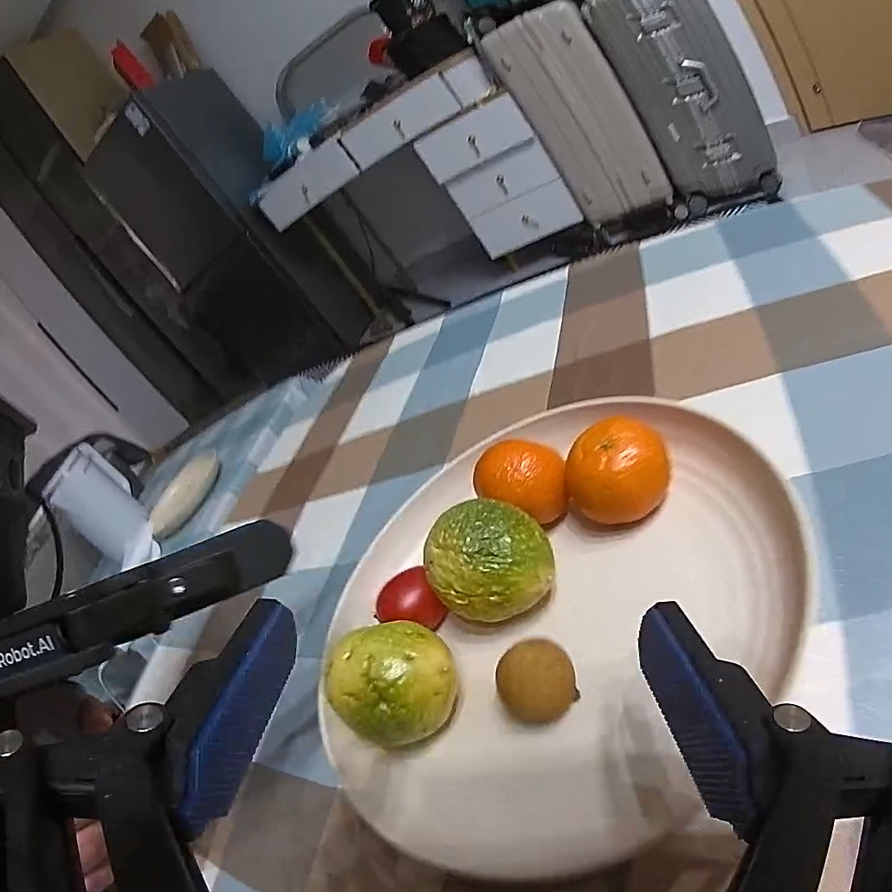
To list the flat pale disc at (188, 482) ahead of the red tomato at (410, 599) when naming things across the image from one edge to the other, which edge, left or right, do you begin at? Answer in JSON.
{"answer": "left"}
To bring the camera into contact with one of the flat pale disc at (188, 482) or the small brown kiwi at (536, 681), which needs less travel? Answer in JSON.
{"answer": "the small brown kiwi"}
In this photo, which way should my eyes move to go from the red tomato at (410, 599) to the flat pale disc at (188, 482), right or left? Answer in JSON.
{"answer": "left"}
